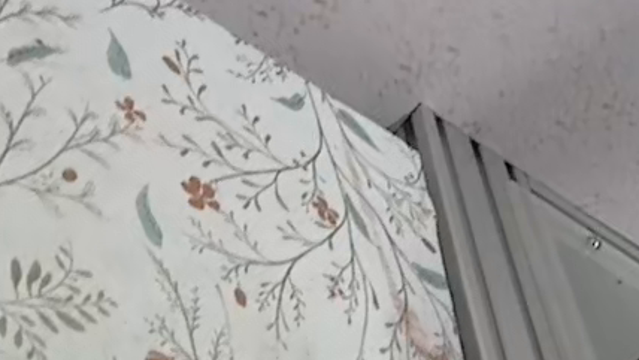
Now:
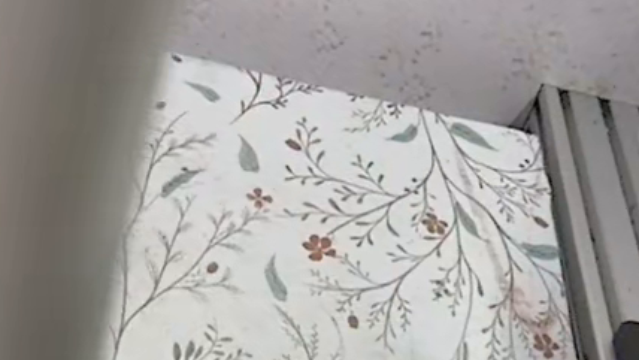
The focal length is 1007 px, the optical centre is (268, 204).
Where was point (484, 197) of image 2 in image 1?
[374, 199]
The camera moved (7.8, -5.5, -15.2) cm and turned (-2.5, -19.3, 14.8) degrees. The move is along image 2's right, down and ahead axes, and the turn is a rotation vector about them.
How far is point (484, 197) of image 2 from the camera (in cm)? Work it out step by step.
In image 1: (374, 199)
Lens distortion: small
Without the rotation = (374, 199) rotated by (2.5, 19.3, -14.8) degrees = (729, 76)
Shift in x = 729 - 484 = 245 px
Pixels from centre = 729 - 268 = 461 px
Depth = (focal length × move right - pixels from centre × move ahead) / shift = (1007 × 7.8 - 461 × (-15.2)) / 245 = (7854.6 - (-7007.2)) / 245 = 14861.8 / 245 = 60.7 cm
